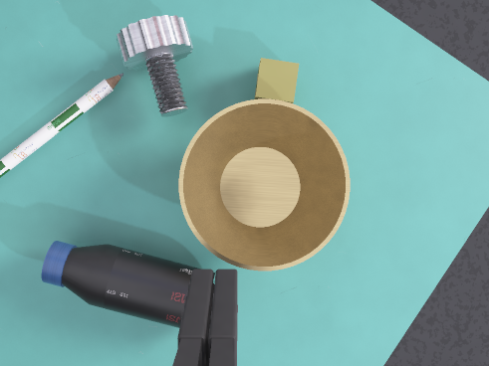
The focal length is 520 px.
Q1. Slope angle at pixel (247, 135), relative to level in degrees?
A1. 61°

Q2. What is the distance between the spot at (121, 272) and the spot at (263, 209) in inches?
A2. 4 in

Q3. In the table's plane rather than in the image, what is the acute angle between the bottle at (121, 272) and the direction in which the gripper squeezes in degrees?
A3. 16°

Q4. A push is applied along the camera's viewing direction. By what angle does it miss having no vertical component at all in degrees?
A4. 88°

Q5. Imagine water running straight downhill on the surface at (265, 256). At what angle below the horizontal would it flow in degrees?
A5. 66°

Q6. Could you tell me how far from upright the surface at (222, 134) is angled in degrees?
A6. 26°

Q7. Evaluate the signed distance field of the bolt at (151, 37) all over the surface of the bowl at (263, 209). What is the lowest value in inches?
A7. 1 in

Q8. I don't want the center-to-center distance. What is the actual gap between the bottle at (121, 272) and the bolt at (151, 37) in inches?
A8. 4 in

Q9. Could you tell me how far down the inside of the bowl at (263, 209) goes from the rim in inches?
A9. 2 in

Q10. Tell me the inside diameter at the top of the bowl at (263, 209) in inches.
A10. 4 in

